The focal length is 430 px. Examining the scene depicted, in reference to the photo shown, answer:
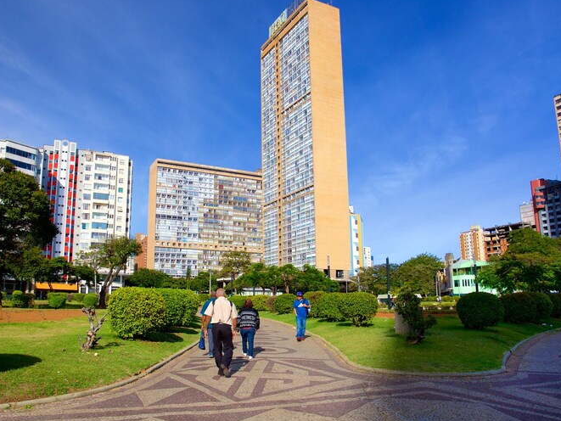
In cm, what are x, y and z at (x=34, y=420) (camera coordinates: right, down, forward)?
(-338, 289, 550)

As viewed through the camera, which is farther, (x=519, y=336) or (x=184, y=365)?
(x=519, y=336)

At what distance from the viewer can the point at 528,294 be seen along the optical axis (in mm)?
22841

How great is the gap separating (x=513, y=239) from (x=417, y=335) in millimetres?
68754

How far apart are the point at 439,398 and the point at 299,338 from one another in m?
9.76

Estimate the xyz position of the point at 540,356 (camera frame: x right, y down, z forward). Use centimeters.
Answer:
(751, 428, 1353)

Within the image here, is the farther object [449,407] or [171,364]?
[171,364]

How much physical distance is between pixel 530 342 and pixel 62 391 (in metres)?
16.4

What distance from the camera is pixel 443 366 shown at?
1041 centimetres

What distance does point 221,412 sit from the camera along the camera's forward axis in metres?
6.29

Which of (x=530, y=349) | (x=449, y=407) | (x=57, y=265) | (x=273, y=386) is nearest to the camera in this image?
(x=449, y=407)

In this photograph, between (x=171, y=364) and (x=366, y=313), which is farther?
(x=366, y=313)

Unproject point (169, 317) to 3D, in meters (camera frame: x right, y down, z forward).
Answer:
(-4.28, 4.10, 15.90)

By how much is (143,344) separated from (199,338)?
446 cm

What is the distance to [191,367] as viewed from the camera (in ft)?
34.9

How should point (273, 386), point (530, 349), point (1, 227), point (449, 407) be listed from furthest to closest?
point (1, 227)
point (530, 349)
point (273, 386)
point (449, 407)

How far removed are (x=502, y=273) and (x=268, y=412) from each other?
37.7 m

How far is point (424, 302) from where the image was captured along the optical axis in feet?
185

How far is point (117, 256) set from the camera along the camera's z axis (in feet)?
129

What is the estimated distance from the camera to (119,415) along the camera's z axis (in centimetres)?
596

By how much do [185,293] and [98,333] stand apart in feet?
16.7

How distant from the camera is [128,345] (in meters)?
11.9

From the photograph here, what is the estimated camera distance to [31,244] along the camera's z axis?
33.1 meters
